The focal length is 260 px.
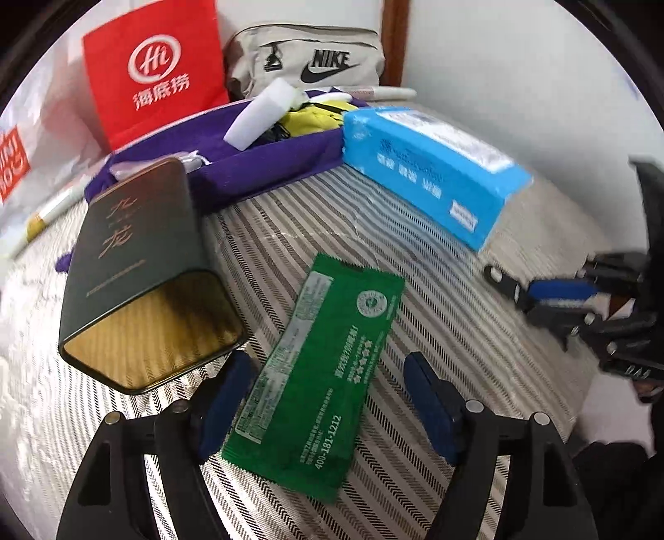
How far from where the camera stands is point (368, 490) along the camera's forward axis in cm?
8.6

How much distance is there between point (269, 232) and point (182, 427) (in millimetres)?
141

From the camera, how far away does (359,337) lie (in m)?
0.126

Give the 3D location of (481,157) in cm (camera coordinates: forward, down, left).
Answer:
(14.4, -9.5, -11.2)

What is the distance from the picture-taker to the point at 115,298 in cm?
6.5

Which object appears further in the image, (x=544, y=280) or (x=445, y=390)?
(x=544, y=280)

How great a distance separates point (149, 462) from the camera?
8.2 centimetres

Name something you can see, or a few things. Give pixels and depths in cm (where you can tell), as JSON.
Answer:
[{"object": "beige canvas bag", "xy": [307, 57]}, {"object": "flat green foil sachet", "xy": [315, 374], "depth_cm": 11.4}, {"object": "dark rectangular tin", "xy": [137, 266], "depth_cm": 7.3}, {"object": "red paper bag", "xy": [153, 70]}, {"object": "purple cloth", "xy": [265, 162], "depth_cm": 18.2}, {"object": "soft blue plastic-wrapped tissue pack", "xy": [431, 170], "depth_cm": 15.5}]

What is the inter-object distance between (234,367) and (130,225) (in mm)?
79

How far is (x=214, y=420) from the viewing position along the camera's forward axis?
0.070 metres

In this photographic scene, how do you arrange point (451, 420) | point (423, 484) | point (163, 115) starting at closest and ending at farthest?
point (451, 420) → point (423, 484) → point (163, 115)

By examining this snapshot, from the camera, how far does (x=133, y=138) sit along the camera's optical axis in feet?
0.896

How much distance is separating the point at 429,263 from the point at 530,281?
8.7 centimetres

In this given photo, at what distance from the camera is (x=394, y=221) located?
7.26 inches

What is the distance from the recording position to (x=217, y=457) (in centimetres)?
9.1

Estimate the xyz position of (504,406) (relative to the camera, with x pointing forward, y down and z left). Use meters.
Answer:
(0.105, 0.066, -0.098)

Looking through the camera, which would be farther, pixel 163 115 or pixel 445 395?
pixel 163 115

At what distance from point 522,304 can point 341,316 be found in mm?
132
